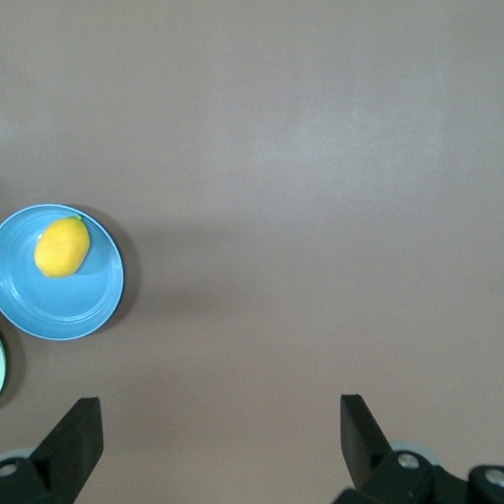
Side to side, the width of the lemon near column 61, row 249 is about 0.061 meters.
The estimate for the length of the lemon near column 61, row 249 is 0.088 meters.
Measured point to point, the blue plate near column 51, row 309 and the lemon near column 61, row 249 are 0.121 meters apart.
